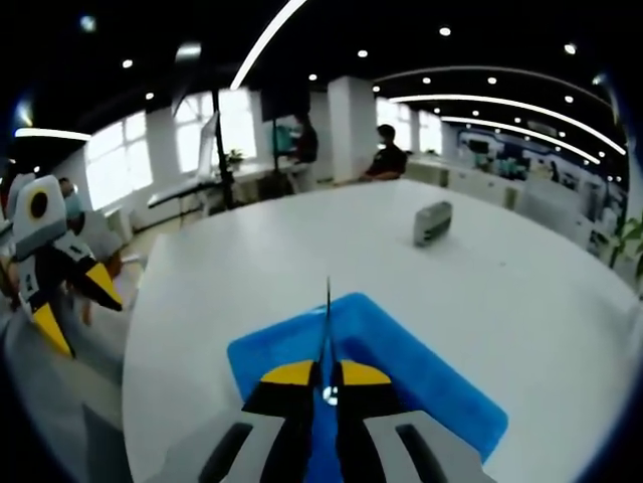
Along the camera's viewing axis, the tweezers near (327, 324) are 0.170 m out.
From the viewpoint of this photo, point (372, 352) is 0.175 m away.
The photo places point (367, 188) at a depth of 0.819 m.
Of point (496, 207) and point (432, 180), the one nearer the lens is point (496, 207).
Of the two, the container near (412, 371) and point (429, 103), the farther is point (429, 103).
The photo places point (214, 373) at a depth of 0.163 m.
